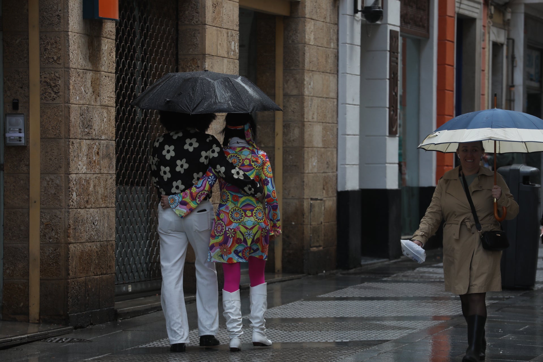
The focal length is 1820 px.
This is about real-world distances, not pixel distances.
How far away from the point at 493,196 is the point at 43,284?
4415 millimetres

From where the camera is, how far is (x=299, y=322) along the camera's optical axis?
16312mm

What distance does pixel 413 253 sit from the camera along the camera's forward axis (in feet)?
41.1

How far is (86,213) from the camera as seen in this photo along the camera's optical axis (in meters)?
15.6

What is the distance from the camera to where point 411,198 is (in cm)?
3148

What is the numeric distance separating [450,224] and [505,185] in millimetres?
485

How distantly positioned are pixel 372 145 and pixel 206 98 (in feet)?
48.2

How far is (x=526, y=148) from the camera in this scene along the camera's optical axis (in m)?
13.0

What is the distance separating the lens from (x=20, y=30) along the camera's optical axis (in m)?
15.4

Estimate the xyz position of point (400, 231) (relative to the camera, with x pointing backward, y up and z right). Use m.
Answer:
(-28.05, -0.78, 1.99)

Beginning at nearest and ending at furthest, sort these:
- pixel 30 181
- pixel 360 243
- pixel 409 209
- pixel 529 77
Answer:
pixel 30 181
pixel 360 243
pixel 409 209
pixel 529 77

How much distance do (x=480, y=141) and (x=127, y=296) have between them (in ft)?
19.1

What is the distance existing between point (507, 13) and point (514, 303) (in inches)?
826

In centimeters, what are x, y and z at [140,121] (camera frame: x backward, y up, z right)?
(-1853, 61, -134)

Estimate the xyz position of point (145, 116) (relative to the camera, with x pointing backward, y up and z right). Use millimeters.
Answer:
(-18750, 663, -1295)

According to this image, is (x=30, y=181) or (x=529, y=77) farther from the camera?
(x=529, y=77)

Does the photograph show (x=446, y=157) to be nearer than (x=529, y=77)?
Yes

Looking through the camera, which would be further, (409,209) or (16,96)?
(409,209)

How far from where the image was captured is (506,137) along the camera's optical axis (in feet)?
40.4

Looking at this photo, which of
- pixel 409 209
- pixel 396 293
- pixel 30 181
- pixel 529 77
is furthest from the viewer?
pixel 529 77

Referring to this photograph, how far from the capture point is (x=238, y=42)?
21.6m

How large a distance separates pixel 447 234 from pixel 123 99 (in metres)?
5.67

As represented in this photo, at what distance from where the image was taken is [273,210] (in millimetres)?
13555
